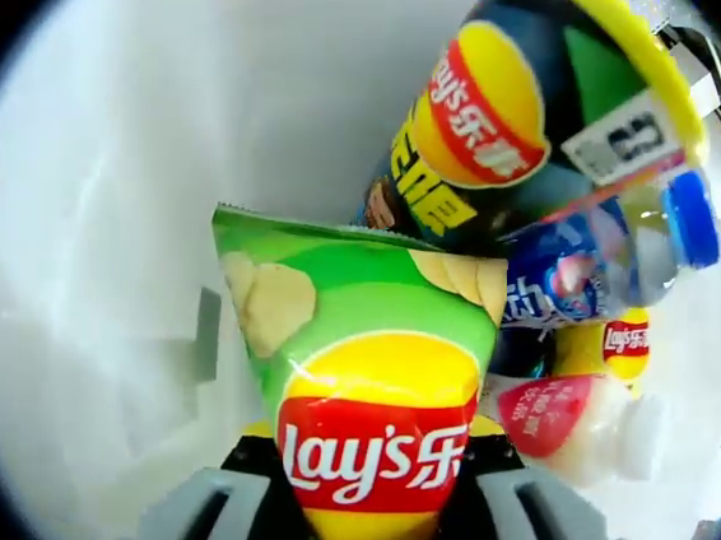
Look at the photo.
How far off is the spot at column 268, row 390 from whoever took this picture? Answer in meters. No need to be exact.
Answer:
0.06 meters
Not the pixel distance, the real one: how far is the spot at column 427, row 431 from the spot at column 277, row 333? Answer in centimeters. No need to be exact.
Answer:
4 centimeters
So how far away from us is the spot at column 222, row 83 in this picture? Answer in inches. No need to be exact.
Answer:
3 inches
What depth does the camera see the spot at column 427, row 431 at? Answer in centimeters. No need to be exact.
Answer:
5 centimeters
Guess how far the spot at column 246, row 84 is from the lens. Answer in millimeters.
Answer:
94 millimeters
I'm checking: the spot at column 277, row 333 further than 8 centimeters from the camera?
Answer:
No
